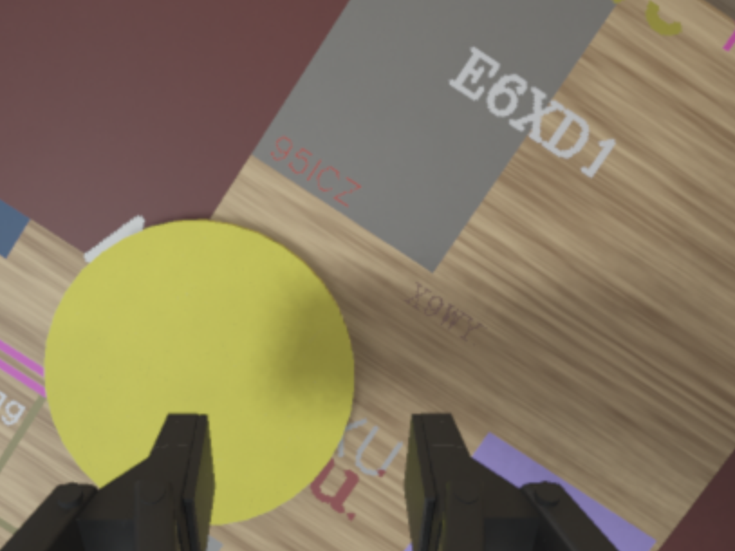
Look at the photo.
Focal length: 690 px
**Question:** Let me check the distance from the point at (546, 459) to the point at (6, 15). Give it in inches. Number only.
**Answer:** 7.9

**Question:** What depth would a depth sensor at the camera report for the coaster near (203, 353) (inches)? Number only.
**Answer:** 7.8

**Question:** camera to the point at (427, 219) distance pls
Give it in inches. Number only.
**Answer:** 7.8

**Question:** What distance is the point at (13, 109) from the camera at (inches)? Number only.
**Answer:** 7.4

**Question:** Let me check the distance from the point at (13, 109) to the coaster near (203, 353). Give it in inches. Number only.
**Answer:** 3.5

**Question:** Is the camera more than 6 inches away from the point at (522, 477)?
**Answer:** Yes

